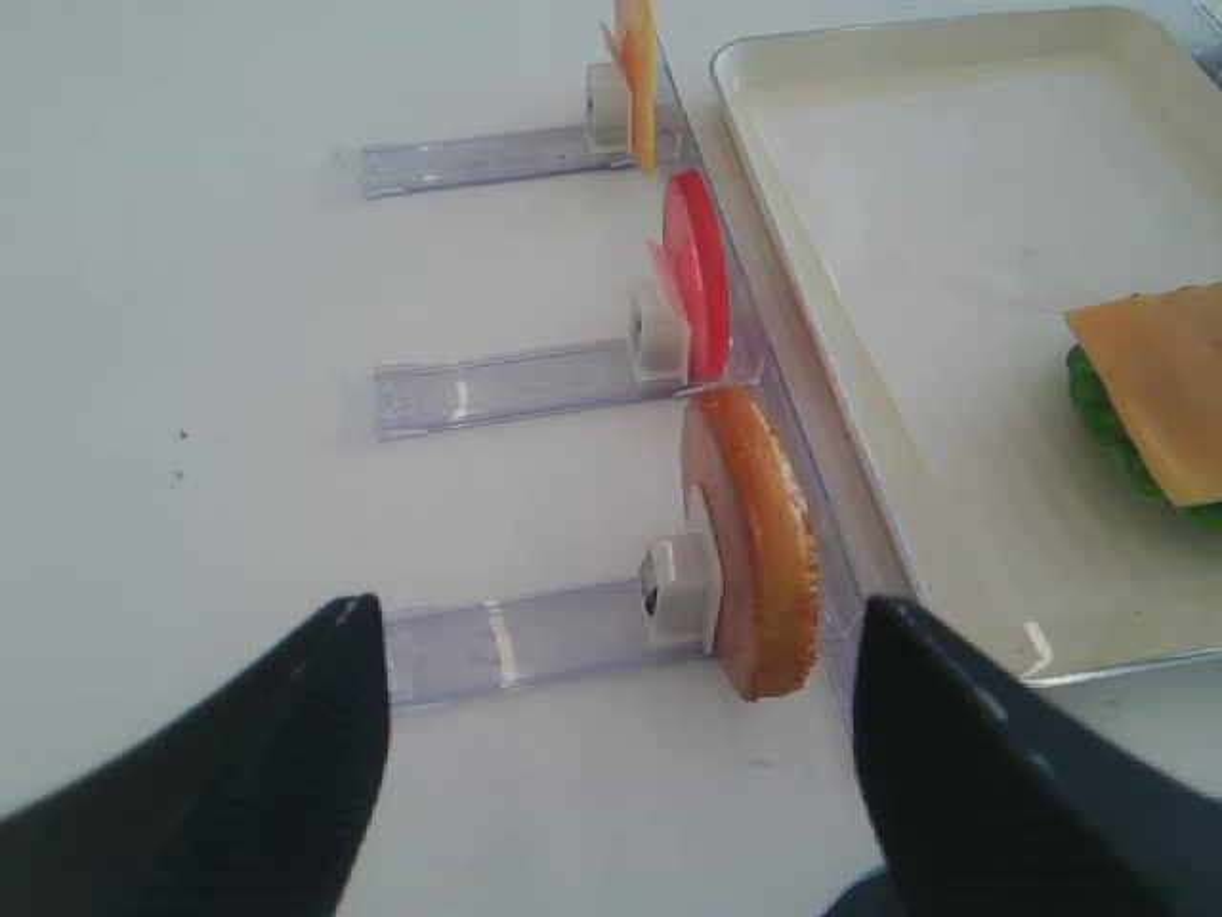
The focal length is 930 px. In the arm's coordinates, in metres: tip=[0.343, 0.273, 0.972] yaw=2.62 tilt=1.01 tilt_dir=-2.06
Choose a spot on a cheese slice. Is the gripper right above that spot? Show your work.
Cheese slice: at (634, 79)
Spot straight below the gripper: (644, 913)
Offset right in the image ≈ 0.006 m
Offset up in the image ≈ 0.343 m
Image right, in the arm's axes = (cos(yaw), sin(yaw)) = (cos(2.62), sin(2.62)) = (-0.867, 0.498)
Image up, in the arm's axes = (-sin(yaw), cos(yaw)) = (-0.498, -0.867)
Move = offset right × image right + offset up × image up = 0.006 × (-0.867, 0.498) + 0.343 × (-0.498, -0.867) = (-0.176, -0.294) m
Target = tip + move = (0.343, 0.273) + (-0.176, -0.294) = (0.167, -0.021) m
Length of the move = √((-0.176)² + (-0.294)²) = 0.343 m
Lined up (within 0.02 m)? 0.343 ≥ 0.02, so no
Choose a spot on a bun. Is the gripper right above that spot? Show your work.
Bun: at (755, 545)
Spot straight below the gripper: (644, 913)
Offset right in the image ≈ 0.034 m
Offset up in the image ≈ 0.075 m
Image right, in the arm's axes = (cos(yaw), sin(yaw)) = (cos(2.62), sin(2.62)) = (-0.867, 0.498)
Image up, in the arm's axes = (-sin(yaw), cos(yaw)) = (-0.498, -0.867)
Move = offset right × image right + offset up × image up = 0.034 × (-0.867, 0.498) + 0.075 × (-0.498, -0.867) = (-0.067, -0.048) m
Target = tip + move = (0.343, 0.273) + (-0.067, -0.048) = (0.276, 0.225) m
Length of the move = √((-0.067)² + (-0.048)²) = 0.082 m
Lined up (within 0.02 m)? 0.082 ≥ 0.02, so no
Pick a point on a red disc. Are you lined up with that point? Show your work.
Red disc: at (697, 298)
Spot straight below the gripper: (644, 913)
Offset right in the image ≈ 0.027 m
Offset up in the image ≈ 0.201 m
Image right, in the arm's axes = (cos(yaw), sin(yaw)) = (cos(2.62), sin(2.62)) = (-0.867, 0.498)
Image up, in the arm's axes = (-sin(yaw), cos(yaw)) = (-0.498, -0.867)
Move = offset right × image right + offset up × image up = 0.027 × (-0.867, 0.498) + 0.201 × (-0.498, -0.867) = (-0.124, -0.161) m
Target = tip + move = (0.343, 0.273) + (-0.124, -0.161) = (0.219, 0.112) m
Length of the move = √((-0.124)² + (-0.161)²) = 0.203 m
Lined up (within 0.02 m)? 0.203 ≥ 0.02, so no
